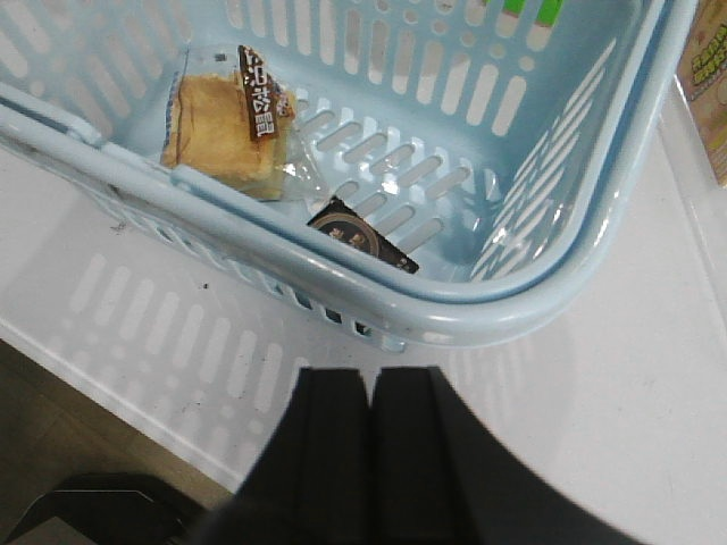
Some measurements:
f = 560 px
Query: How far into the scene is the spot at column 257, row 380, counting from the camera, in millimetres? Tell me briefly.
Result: Approximately 346 millimeters.
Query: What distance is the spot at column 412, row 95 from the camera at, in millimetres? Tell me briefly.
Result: Estimated at 397 millimeters.
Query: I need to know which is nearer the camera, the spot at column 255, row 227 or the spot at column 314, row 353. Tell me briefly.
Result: That would be the spot at column 255, row 227.
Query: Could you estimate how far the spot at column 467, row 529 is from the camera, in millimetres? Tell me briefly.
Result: 69 millimeters, roughly.
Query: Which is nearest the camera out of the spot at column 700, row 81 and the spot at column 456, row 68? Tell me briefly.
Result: The spot at column 456, row 68 is closest.
